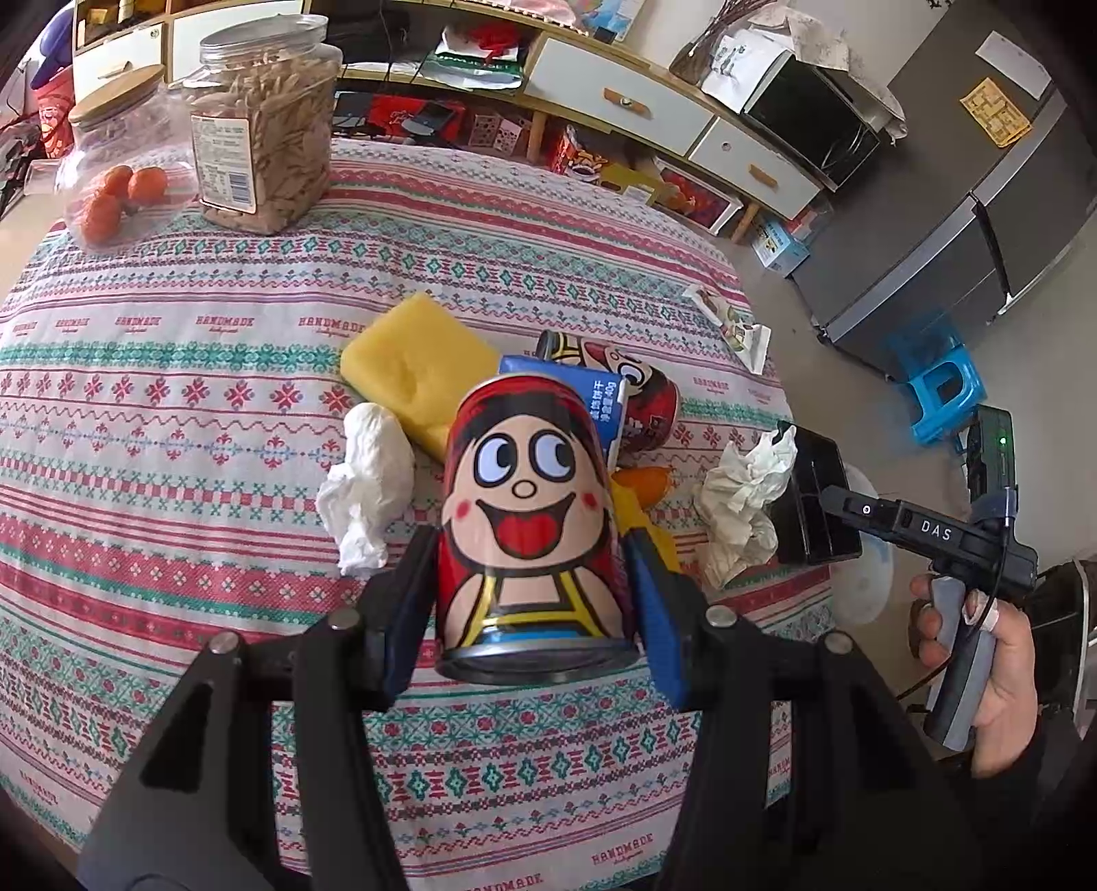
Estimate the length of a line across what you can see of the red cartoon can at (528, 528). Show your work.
True size ≈ 4.2 cm
Opposite edges: (443, 533), (613, 524)
Size in pixels = √((613 − 443)² + (533 − 524)²) = 170 px
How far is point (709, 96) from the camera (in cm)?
83.3
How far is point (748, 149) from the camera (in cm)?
85.5
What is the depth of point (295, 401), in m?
0.19
